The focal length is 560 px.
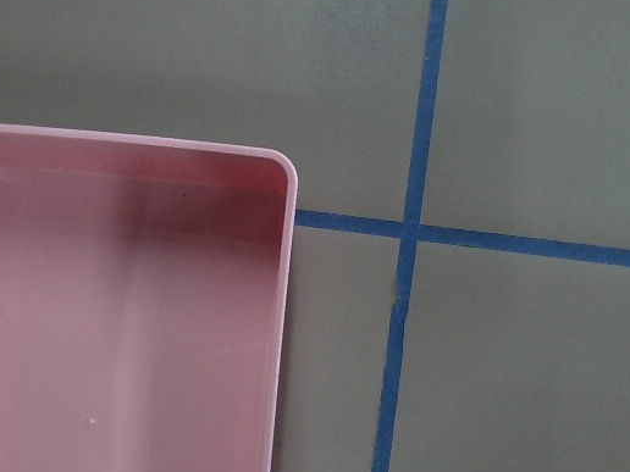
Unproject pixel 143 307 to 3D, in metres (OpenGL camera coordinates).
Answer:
(-0.108, -0.046, -0.355)

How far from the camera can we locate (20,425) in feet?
1.174

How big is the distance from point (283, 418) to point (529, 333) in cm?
15.9

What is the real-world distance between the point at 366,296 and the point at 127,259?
0.153 m

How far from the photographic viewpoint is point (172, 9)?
357 millimetres

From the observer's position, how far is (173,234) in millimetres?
355

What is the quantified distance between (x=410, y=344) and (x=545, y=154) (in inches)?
5.64

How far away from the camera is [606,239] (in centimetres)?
34.9

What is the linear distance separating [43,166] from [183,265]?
0.109 meters

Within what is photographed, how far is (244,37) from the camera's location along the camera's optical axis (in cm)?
35.6

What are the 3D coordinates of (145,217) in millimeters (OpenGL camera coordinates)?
(-107, 12, -355)

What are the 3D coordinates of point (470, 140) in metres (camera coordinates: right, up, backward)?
(0.096, 0.059, -0.352)

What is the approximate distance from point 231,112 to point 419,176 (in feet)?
0.411

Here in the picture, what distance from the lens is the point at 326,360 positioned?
1.163 feet

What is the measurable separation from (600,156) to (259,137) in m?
0.210

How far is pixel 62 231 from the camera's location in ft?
1.171

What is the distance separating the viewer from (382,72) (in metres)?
0.353

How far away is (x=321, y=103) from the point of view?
0.354 m
